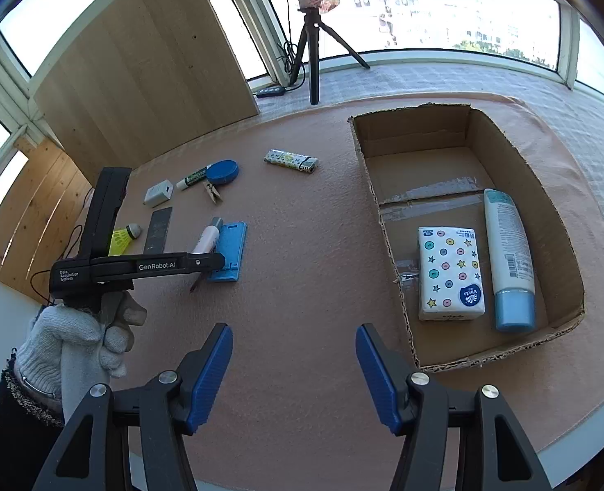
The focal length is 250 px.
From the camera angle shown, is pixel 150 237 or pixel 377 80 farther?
pixel 377 80

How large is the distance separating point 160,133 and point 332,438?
62.3 centimetres

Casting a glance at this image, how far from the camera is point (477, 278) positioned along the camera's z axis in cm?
16.6

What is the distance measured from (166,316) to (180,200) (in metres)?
0.199

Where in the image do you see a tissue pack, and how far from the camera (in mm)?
[450, 273], 173 mm

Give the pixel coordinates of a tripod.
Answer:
[312,40]

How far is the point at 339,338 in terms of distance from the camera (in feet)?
0.693

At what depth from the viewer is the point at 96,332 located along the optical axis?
0.496 feet

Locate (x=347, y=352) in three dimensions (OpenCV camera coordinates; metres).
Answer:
(0.040, 0.092, 0.203)

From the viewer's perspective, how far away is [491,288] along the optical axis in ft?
0.601

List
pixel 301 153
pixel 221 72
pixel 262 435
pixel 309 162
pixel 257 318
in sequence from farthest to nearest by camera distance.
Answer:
pixel 221 72, pixel 301 153, pixel 309 162, pixel 257 318, pixel 262 435

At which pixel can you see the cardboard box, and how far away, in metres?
[386, 208], 0.258 metres

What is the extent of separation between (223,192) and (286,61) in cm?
33.6

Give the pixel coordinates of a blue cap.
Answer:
(514, 311)

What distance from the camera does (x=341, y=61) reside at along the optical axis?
0.474 meters

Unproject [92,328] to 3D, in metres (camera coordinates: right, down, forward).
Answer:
(-0.174, 0.066, 0.149)

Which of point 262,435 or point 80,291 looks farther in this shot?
point 262,435

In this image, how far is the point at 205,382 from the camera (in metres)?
0.074

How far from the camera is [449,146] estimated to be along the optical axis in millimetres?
274

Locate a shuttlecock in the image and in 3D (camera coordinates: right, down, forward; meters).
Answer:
(126,239), at (-0.299, -0.016, 0.359)

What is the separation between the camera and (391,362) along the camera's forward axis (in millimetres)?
82

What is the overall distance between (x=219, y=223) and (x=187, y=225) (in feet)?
0.251
